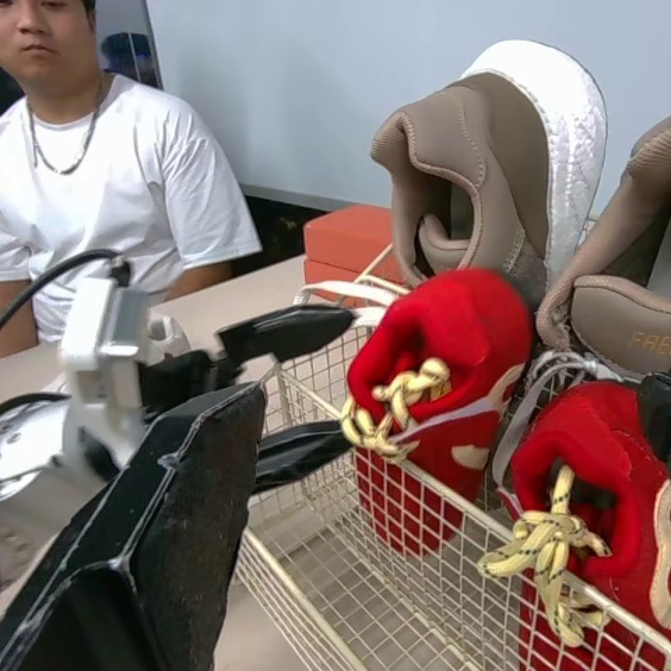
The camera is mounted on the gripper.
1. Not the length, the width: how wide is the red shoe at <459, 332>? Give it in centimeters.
6.7 cm, roughly.
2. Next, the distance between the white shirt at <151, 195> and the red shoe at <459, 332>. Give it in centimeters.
About 83.5 cm, straight-line.
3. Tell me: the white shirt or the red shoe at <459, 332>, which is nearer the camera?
Pretty sure it's the red shoe.
